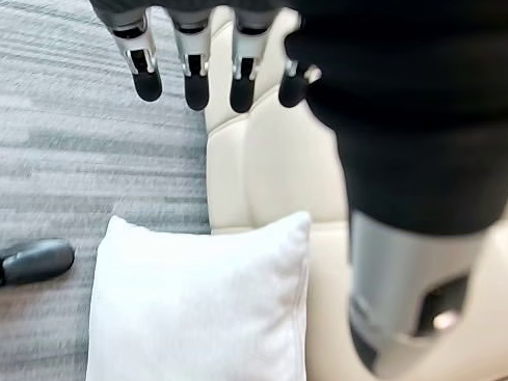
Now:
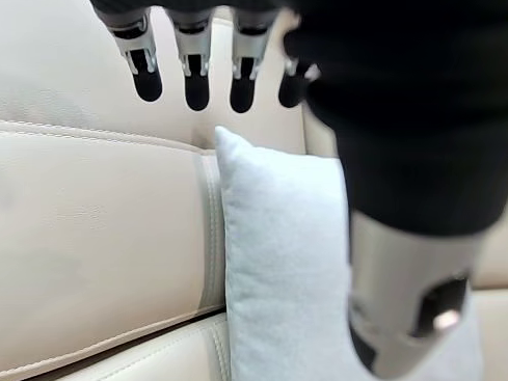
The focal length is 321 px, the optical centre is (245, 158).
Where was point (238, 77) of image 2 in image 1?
on the gripper
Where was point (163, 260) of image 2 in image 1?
hidden
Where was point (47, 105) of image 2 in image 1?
hidden
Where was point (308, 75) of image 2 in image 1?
on the gripper
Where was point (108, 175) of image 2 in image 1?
hidden
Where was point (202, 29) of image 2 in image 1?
on the gripper
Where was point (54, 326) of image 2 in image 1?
hidden
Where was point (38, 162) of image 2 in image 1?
hidden
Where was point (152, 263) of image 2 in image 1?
hidden
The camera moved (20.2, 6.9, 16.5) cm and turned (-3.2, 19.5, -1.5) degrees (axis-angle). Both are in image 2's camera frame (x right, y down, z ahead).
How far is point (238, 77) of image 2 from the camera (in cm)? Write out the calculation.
In image 1: it moves with the camera, so can't triangulate
Depth by eye ≈ 16.6 cm
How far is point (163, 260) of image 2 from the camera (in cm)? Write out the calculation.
In image 1: hidden, so can't triangulate
Depth by eye ≈ 36.4 cm
